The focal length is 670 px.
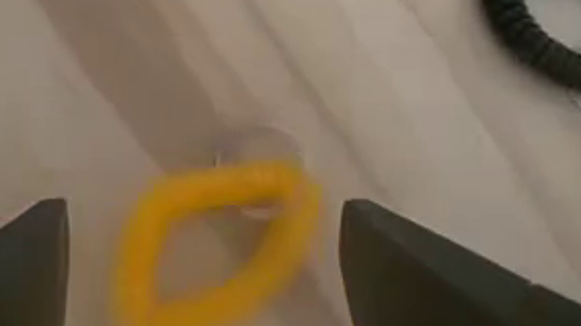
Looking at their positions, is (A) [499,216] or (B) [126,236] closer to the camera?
(B) [126,236]

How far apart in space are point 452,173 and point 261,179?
0.057 meters

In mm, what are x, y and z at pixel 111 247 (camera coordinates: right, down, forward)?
(-45, 21, 164)

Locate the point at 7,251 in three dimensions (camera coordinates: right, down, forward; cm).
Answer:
(-3.6, 1.1, 7.9)

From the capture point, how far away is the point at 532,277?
19.6cm

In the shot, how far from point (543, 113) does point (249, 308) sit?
3.91 inches

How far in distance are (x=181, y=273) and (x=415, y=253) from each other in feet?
0.297

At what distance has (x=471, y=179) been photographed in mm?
194

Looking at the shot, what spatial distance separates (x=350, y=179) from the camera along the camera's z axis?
0.603 feet

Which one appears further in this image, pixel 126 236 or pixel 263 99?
pixel 263 99

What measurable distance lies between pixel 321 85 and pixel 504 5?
5.4cm

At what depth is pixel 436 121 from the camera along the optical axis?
0.192 m

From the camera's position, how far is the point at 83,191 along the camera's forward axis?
6.40 inches

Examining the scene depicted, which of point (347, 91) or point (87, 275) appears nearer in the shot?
point (87, 275)

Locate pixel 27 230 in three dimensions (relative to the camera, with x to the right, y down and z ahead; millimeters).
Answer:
(-35, 9, 85)

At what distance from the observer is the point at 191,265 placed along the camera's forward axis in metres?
0.169

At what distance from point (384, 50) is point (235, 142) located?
0.049 meters

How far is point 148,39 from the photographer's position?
0.559 feet

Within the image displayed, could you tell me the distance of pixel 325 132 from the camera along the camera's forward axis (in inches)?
7.19

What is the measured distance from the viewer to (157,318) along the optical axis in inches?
6.20

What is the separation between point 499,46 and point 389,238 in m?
0.120
